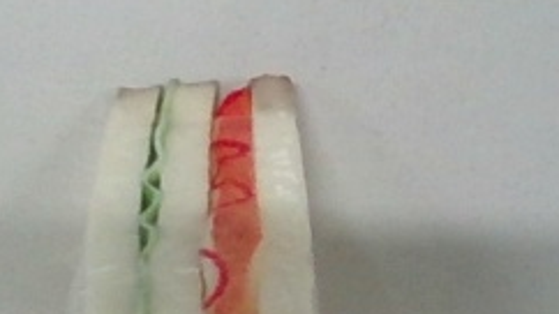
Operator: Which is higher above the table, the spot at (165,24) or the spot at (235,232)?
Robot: the spot at (235,232)
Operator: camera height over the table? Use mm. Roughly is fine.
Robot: about 243 millimeters
